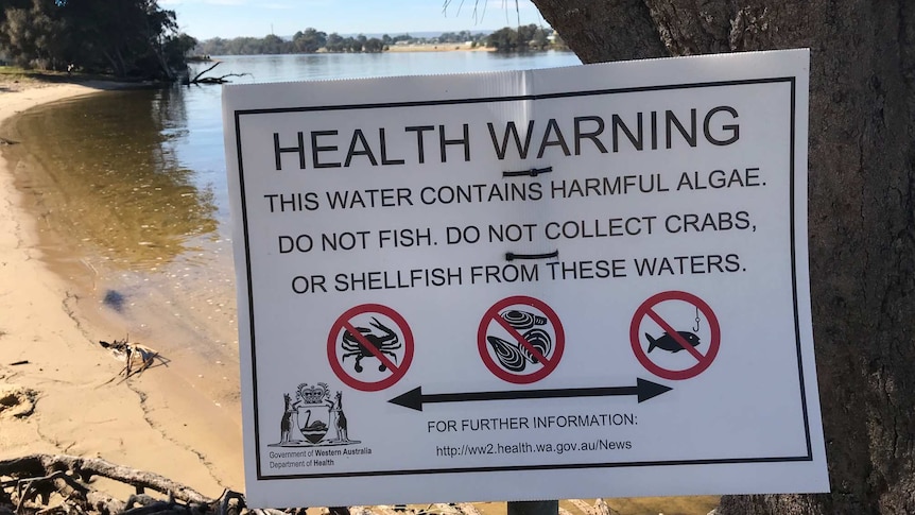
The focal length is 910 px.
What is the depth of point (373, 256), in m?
0.945
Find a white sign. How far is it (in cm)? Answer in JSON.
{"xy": [525, 284], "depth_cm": 94.6}
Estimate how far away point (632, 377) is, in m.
0.952
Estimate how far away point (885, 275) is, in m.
1.082
